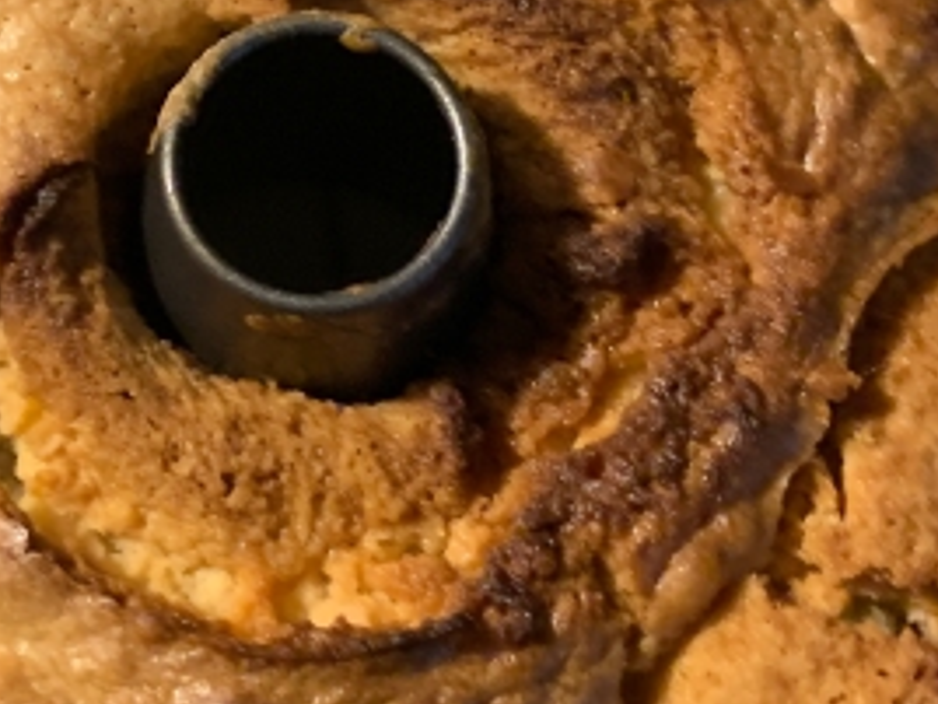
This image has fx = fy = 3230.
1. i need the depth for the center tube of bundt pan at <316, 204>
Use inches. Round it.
17 inches
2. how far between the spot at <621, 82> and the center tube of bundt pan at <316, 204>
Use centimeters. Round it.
5 centimeters
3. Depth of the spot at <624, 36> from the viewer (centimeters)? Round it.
42 centimeters
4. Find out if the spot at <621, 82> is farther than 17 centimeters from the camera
yes
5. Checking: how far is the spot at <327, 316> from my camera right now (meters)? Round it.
0.39 meters
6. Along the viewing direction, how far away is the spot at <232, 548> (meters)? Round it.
0.40 meters
